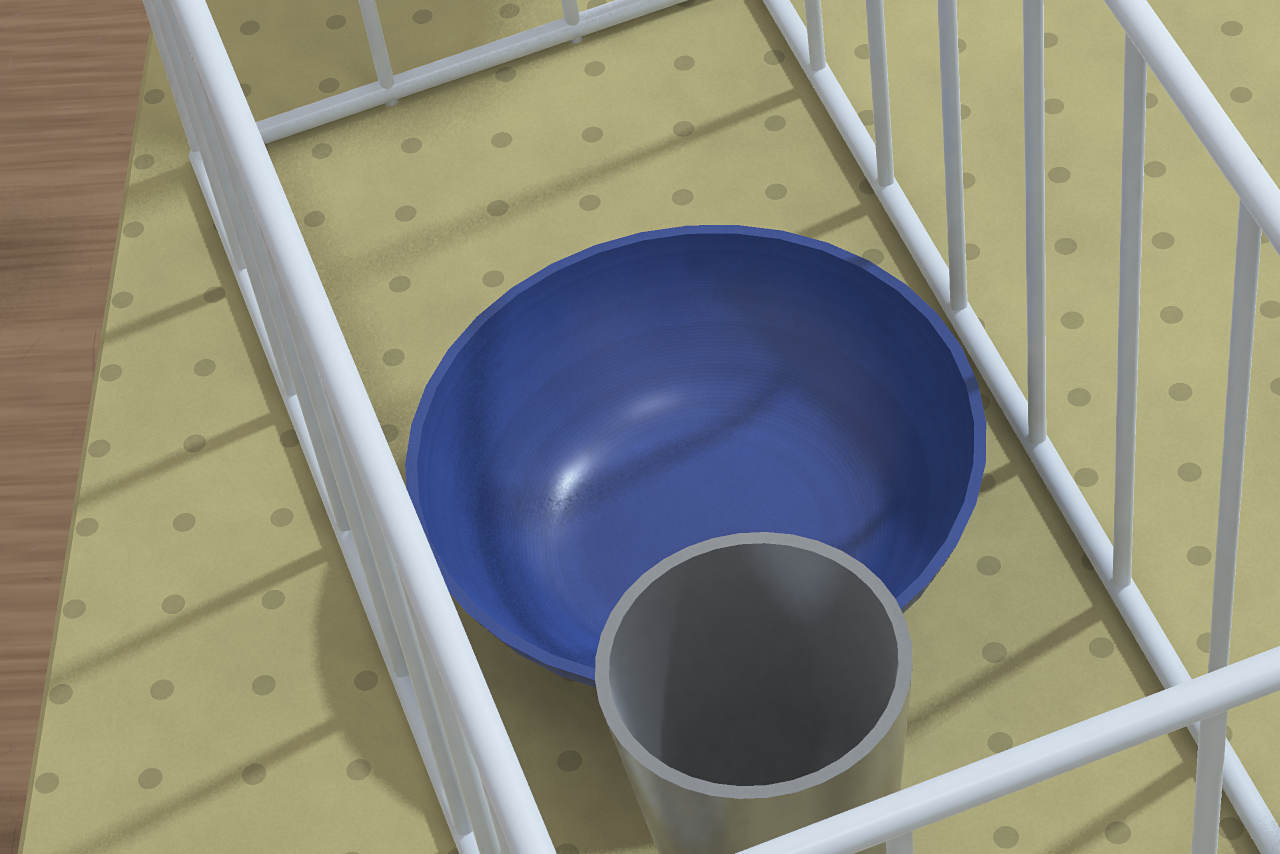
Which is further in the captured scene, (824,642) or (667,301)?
(667,301)

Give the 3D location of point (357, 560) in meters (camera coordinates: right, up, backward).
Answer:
(-0.074, -0.035, -0.814)

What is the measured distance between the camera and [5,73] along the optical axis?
1981 mm

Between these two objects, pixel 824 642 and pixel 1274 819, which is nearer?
pixel 824 642

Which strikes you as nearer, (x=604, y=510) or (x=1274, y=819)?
(x=1274, y=819)

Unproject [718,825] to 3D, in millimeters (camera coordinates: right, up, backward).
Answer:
(16, -83, -649)

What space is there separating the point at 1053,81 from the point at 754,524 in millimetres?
180

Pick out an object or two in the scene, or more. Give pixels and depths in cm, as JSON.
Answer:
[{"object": "bowl", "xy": [688, 427], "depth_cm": 83.3}]

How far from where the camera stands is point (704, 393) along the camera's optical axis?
2.740 feet

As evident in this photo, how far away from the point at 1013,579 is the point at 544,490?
0.125m

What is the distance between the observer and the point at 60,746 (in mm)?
797

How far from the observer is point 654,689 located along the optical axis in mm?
690

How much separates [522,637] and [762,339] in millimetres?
116

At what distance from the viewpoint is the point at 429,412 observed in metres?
0.796

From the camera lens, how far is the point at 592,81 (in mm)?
923

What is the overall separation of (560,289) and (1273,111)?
219 millimetres

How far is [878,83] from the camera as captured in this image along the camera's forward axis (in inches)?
33.15

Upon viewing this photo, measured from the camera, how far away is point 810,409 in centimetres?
82.7
